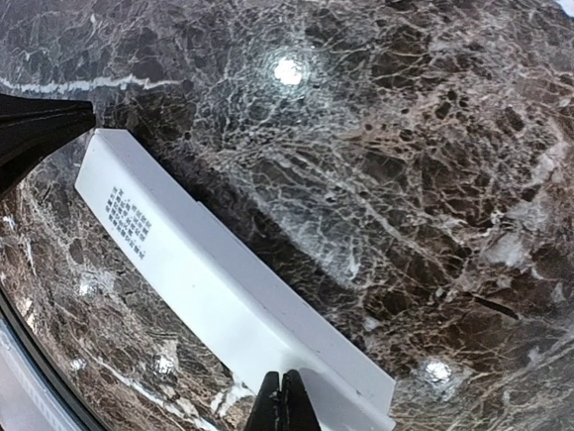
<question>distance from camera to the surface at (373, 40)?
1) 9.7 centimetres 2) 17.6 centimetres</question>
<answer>1</answer>
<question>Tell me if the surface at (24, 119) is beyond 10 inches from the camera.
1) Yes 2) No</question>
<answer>2</answer>
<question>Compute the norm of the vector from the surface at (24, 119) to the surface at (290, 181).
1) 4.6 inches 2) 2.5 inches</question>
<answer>1</answer>
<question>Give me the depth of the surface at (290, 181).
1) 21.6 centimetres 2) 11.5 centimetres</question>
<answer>2</answer>
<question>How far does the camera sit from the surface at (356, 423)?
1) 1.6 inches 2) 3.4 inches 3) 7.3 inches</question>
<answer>2</answer>
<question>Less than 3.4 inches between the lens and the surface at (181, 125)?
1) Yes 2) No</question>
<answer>2</answer>
